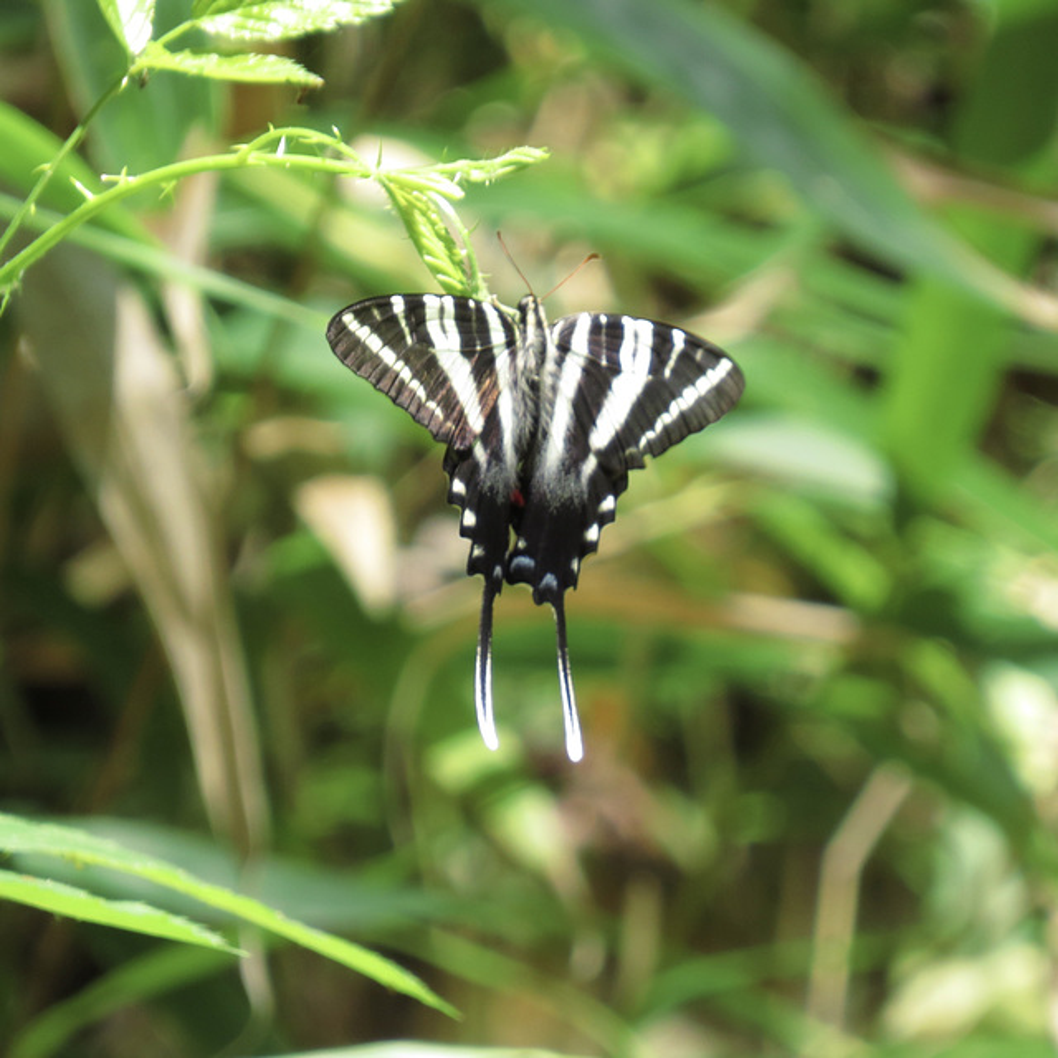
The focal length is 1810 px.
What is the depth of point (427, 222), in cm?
30.1
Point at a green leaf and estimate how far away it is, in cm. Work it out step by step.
Position in the image: (228, 66)
Opposite edges: (139, 57), (321, 78)
Size in pixels = sqrt((321 - 139)^2 + (78 - 57)^2) = 183 px
True size: about 2.9 cm
Distance = focal length * true size / size in pixels = 1810 * 2.9 / 183 = 28.7 cm
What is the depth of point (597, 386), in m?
0.425
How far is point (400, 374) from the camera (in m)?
0.369
